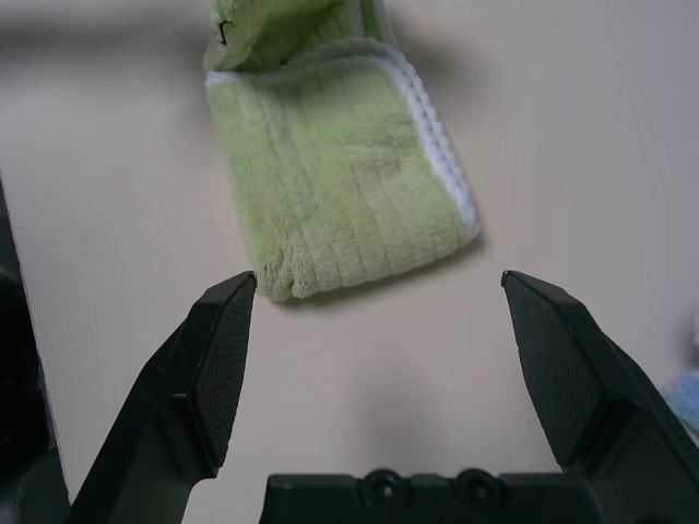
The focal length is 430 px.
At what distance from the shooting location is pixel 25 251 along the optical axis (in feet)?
0.906

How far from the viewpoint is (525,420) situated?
19.3 cm

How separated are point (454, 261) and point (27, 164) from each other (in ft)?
0.968

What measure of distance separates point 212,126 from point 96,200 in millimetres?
91

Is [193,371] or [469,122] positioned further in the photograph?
[469,122]

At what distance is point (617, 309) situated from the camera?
0.649 ft

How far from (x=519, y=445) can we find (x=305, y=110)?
212 mm

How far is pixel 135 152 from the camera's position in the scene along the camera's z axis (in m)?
0.290

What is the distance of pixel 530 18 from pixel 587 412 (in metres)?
0.261

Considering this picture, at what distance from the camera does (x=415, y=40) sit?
274mm

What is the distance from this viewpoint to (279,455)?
8.24 inches

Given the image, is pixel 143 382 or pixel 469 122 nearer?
pixel 143 382

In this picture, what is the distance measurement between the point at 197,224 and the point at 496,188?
0.579 feet

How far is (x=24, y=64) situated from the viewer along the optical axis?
1.065 feet

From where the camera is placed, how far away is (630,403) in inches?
2.76

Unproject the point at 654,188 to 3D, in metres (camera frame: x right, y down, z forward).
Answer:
(0.152, -0.036, 0.208)

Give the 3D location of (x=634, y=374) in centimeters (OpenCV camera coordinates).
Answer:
(5.1, 2.0, 7.4)

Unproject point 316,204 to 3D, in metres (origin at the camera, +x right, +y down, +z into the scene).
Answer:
(-0.015, -0.031, 0.235)

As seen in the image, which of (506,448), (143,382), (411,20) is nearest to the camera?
(143,382)

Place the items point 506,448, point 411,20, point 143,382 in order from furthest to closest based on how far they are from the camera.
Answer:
point 411,20, point 506,448, point 143,382

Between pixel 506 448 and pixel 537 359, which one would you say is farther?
pixel 506 448

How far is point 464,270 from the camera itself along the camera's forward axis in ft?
0.724
